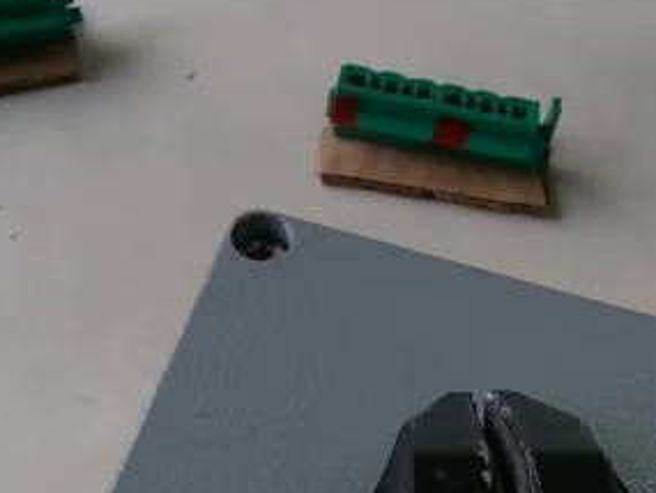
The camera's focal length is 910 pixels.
Looking at this photo, what's the depth of pixel (436, 339) (m)? Leave out the unit. 0.112
Which is further off, pixel (491, 3) or pixel (521, 150)? pixel (491, 3)
Can you tell how far pixel (484, 224) is from the camera (m)? Leave out the unit. 0.196
How far back from the lens is pixel (17, 160) (m)? Leave out the unit. 0.199
